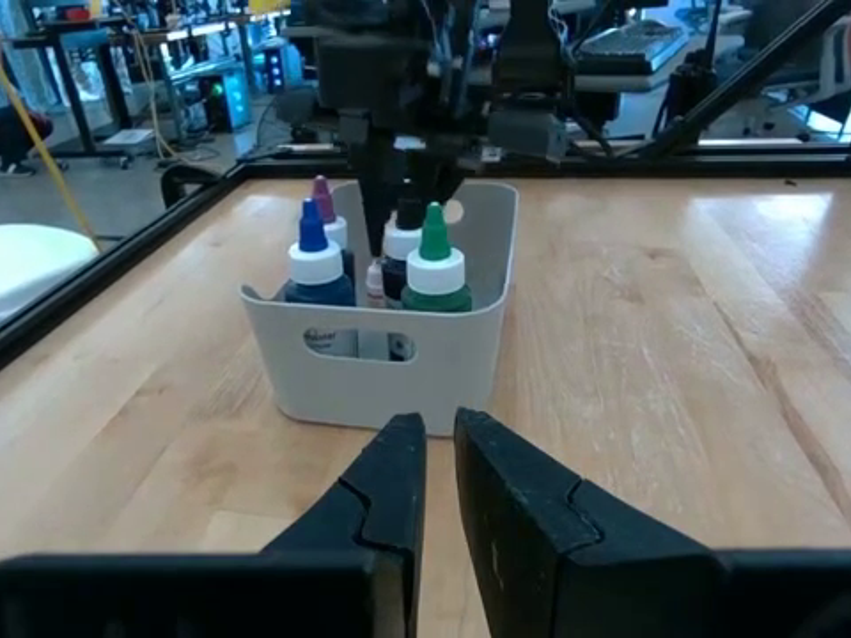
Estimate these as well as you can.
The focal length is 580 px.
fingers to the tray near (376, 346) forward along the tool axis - 7.0 inches
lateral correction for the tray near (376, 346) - left
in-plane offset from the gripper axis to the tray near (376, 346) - 0.5 inches left, 2.2 inches down
